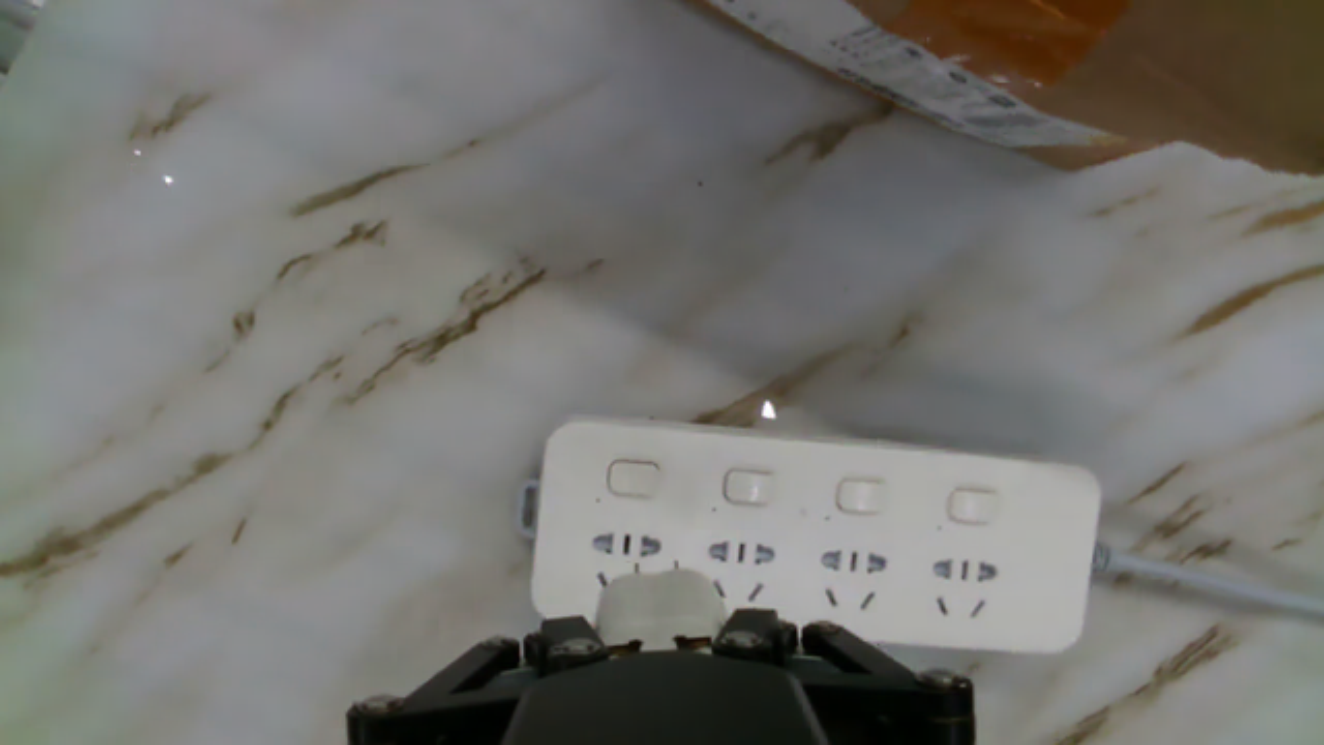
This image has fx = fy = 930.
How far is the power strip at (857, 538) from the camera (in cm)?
34.7
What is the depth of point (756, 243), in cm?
35.8
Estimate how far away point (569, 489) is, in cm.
33.1
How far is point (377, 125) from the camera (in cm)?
34.1
